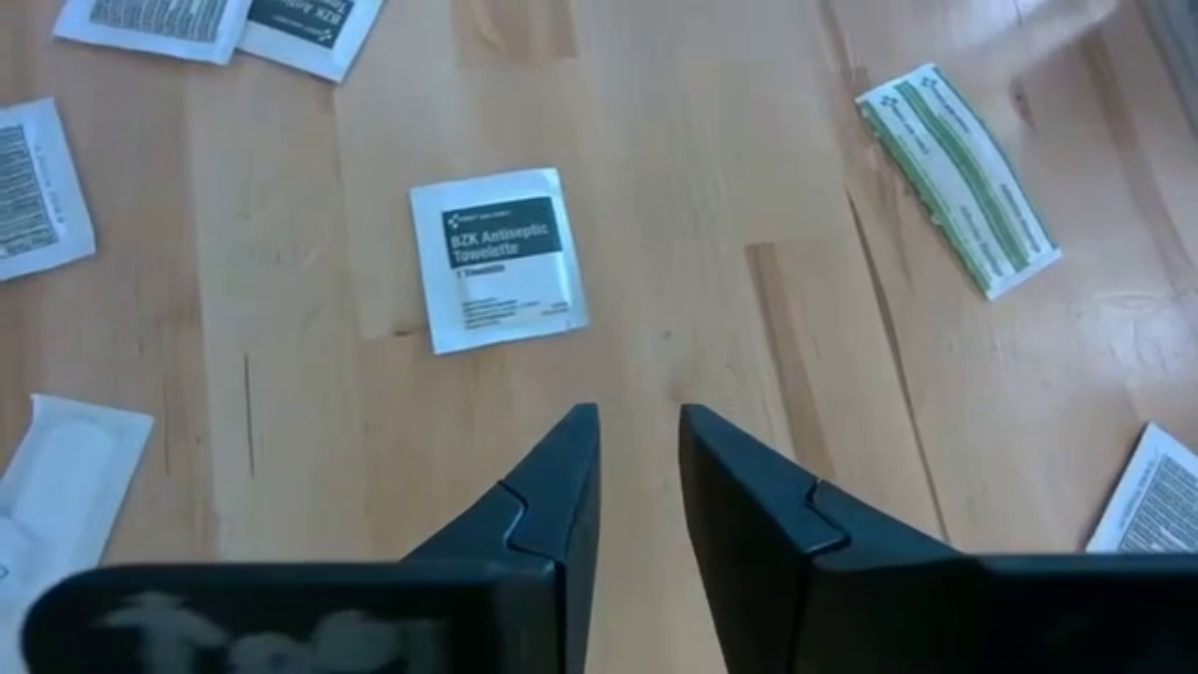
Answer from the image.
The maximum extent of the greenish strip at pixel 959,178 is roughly 89 millimeters.
